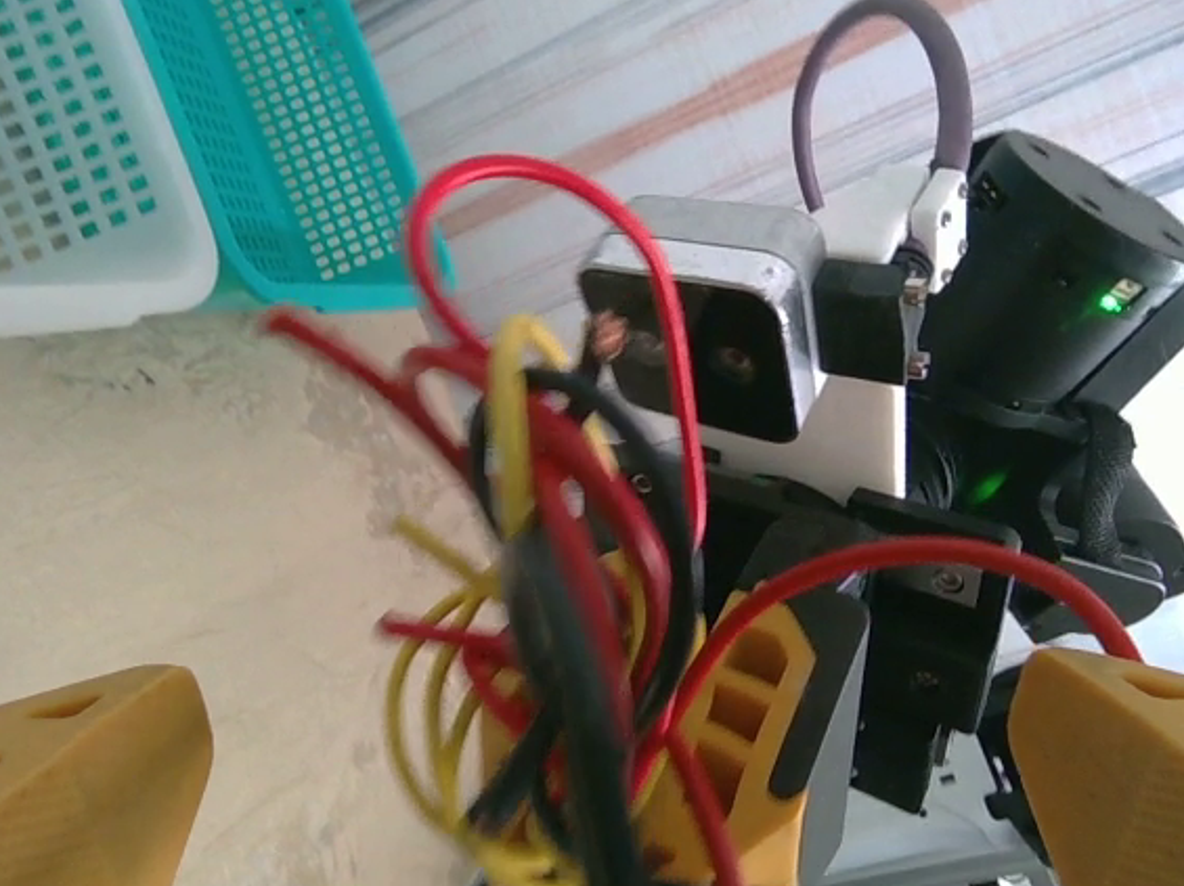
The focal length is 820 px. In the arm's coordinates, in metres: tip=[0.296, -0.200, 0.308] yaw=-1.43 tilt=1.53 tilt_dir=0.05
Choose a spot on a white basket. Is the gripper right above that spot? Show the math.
White basket: pixel (68, 214)
Spot straight below the gripper: left of the image
Error right in the image ≈ -0.069 m, after correcting for the viewing angle (in raw pixels, the point is right of the landing spot)
Error up in the image ≈ 0.281 m
Image right, in the arm's axes = (cos(yaw), sin(yaw)) = (cos(-1.43), sin(-1.43)) = (0.140, -0.990)
Image up, in the arm's axes = (-sin(yaw), cos(yaw)) = (0.990, 0.140)
Move = error right * image right + error up * image up = -0.069 * (0.140, -0.990) + 0.281 * (0.990, 0.140) = (0.269, 0.108) m
Target = tip + move = (0.296, -0.200) + (0.269, 0.108) = (0.565, -0.092) m
Length of the move = sqrt(0.269^2 + 0.108^2) = 0.290 m
Lined up (within 0.02 m)? 0.290 >= 0.02, so no
